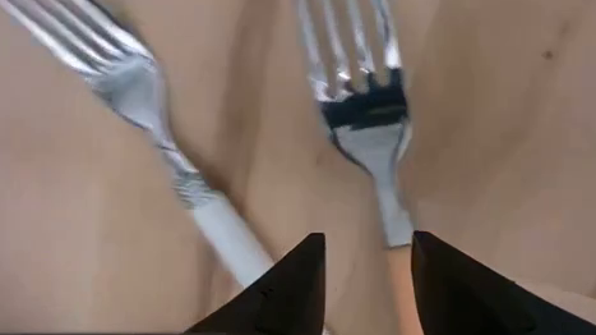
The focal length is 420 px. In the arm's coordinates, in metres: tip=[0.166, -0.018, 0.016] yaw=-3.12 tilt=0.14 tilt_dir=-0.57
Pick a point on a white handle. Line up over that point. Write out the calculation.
White handle: at (239, 244)
Going straight down, the gripper lands at: (375, 210)
Gap right in the picture ≈ -0.045 m
Gap up in the picture ≈ -0.013 m
Picture right, in the arm's axes = (cos(yaw), sin(yaw)) = (cos(-3.12), sin(-3.12)) = (-1.000, -0.022)
Picture up, in the arm's axes = (-sin(yaw), cos(yaw)) = (0.022, -1.000)
Move = gap right · picture right + gap up · picture up = -0.045 · (-1.000, -0.022) + (-0.013) · (0.022, -1.000) = (0.045, 0.014) m
Goal = tip + move = (0.166, -0.018) + (0.045, 0.014) = (0.211, -0.004) m
Distance to move = √(0.045² + 0.014²) = 0.047 m
Lined up before moving (within 0.02 m)? 0.047 ≥ 0.02, so no
